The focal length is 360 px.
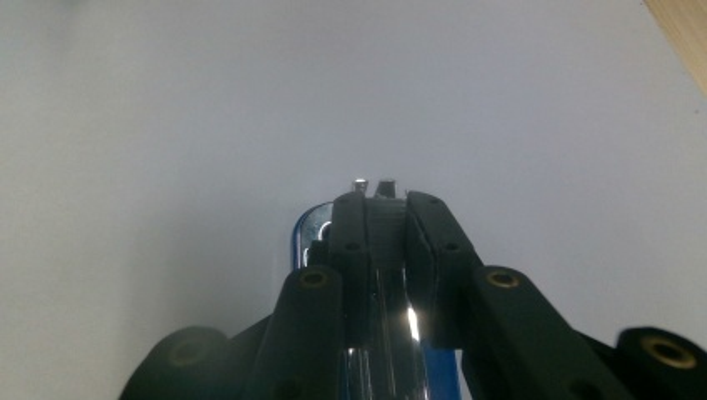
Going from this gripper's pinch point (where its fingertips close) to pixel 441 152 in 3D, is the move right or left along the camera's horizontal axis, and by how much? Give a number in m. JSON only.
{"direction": "right", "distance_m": 0.034}

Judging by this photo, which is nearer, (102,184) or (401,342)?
(401,342)

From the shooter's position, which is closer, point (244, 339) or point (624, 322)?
point (244, 339)

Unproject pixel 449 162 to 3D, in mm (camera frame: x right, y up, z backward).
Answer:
(46, 18, -174)

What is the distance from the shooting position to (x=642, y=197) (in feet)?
0.569

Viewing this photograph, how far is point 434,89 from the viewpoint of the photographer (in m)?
0.193

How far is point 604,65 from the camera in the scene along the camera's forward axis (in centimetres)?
21.0

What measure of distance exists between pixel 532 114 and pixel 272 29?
5.88 inches

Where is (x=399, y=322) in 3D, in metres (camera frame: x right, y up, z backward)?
(0.012, -0.031, -0.090)

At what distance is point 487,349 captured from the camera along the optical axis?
6.0 cm

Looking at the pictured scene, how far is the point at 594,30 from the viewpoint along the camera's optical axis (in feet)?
0.732

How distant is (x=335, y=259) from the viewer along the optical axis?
75 mm

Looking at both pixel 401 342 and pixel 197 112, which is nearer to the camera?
pixel 401 342

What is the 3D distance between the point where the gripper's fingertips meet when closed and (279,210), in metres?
0.059

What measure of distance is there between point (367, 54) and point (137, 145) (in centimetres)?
12.5

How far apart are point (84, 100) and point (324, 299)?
17.7cm

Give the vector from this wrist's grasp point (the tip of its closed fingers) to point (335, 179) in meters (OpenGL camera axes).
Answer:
(-0.016, 0.016, -0.052)

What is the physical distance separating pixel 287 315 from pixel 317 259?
0.110 feet

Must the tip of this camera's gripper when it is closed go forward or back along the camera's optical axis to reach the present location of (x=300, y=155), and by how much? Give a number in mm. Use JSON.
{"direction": "forward", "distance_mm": 56}

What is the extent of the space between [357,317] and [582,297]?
0.401 feet

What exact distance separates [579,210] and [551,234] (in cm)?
2.1

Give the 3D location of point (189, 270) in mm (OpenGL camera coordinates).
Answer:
(-64, -28, -142)

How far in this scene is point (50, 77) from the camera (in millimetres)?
177

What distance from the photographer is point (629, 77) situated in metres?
0.207

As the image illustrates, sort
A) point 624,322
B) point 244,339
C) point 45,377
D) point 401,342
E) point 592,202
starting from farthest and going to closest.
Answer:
point 592,202 > point 624,322 > point 45,377 > point 401,342 > point 244,339

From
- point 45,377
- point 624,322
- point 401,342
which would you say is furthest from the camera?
point 624,322

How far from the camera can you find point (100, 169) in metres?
0.158
